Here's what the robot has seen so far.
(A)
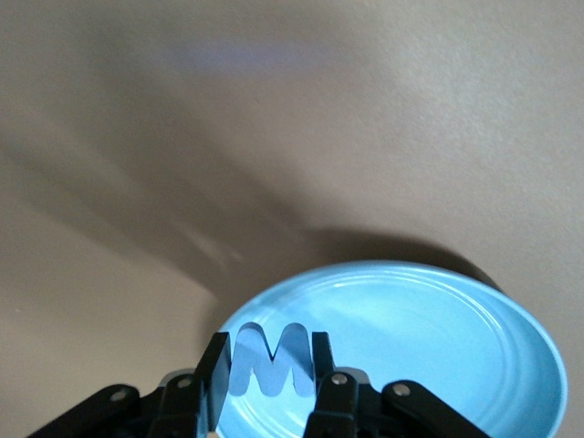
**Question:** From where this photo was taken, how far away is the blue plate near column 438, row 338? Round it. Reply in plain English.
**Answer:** About 19 centimetres from the camera.

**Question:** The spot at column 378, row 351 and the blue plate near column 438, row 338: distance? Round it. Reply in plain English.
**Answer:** Somewhere around 3 centimetres.

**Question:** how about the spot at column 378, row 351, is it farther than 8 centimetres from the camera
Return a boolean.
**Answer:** True

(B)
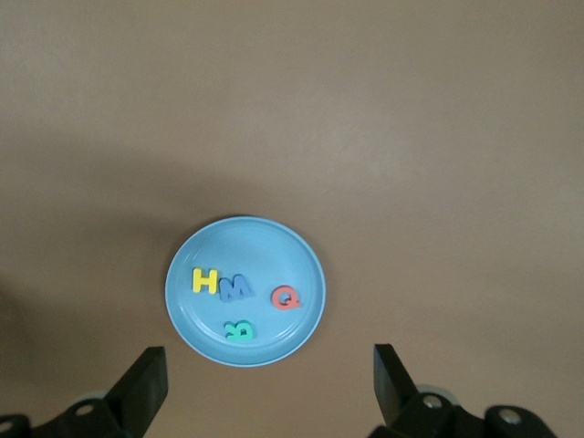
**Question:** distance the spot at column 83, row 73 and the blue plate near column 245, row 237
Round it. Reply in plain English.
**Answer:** It comes to 27 centimetres.

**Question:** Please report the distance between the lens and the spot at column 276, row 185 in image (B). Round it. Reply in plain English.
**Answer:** That's 44 centimetres.

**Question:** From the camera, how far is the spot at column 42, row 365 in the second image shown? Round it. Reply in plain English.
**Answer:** It's about 46 centimetres away.

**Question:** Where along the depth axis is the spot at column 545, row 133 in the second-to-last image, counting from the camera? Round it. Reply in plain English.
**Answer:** Its depth is about 15 centimetres.

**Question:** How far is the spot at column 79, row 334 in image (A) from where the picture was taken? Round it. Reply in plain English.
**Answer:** Approximately 23 centimetres.

